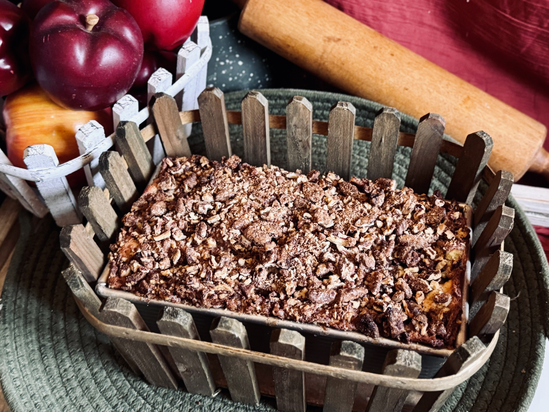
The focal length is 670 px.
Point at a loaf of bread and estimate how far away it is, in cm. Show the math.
Position in the image: (297, 249)
Edge pixels: (124, 224), (465, 271)
Span in the image = √((465 − 124)² + (271 − 224)²) = 344 px
Actual span ≈ 21.0 cm
Depth = focal length × actual span / span in the image = 670 × 21.0 / 344 = 40.9 cm
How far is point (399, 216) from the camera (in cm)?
42.4
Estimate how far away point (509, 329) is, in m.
0.456
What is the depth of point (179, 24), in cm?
47.8
